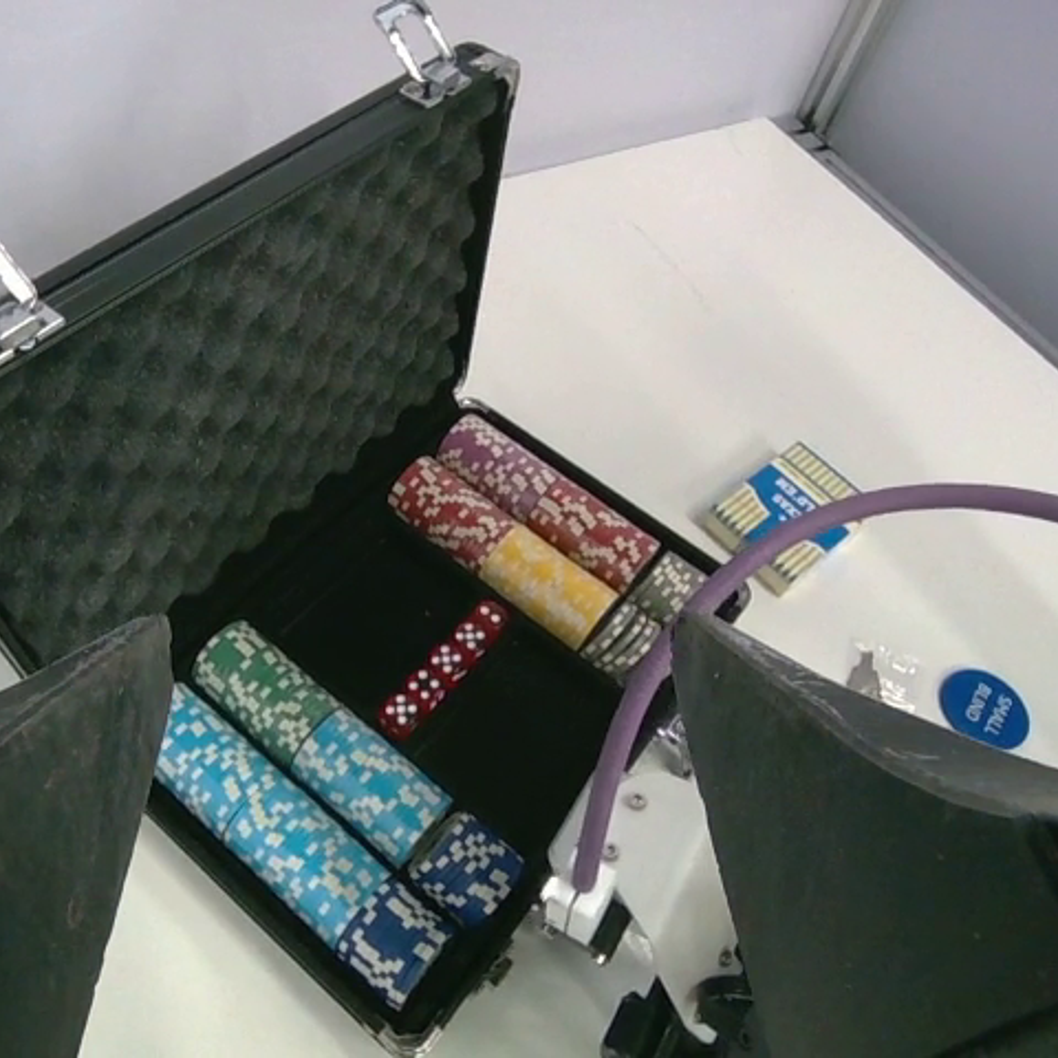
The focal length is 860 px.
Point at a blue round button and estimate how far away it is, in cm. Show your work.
Position in the image: (984, 706)
Edges: (939, 689), (1027, 724)
Apparent size = √((1027 - 939)² + (724 - 689)²) = 95 px
Real size ≈ 5.0 cm
Distance = focal length × real size / apparent size = 860 × 5.0 / 95 = 45.3 cm
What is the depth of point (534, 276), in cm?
65.4
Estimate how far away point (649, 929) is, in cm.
25.9
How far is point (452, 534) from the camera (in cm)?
47.1
